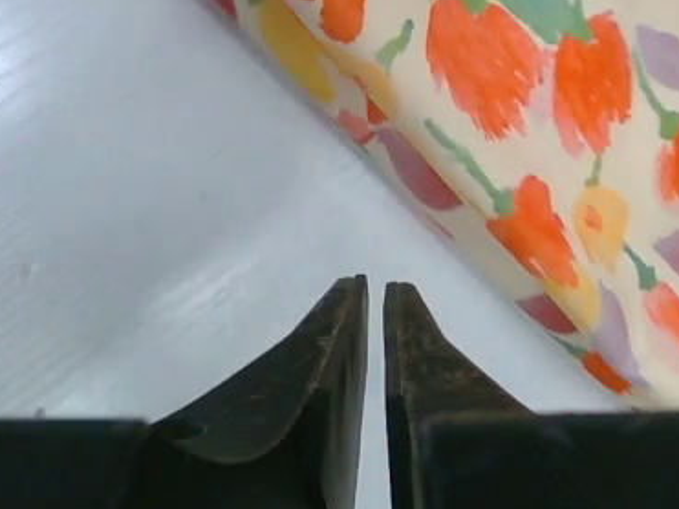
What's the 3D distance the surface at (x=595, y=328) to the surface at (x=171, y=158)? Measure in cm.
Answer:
13.9 cm.
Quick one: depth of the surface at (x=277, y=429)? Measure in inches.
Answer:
3.0 in.
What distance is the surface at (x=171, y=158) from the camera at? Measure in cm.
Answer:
19.8 cm.
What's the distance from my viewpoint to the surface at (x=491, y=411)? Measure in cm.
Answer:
8.0 cm.
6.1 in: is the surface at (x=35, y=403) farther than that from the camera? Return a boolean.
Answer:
True
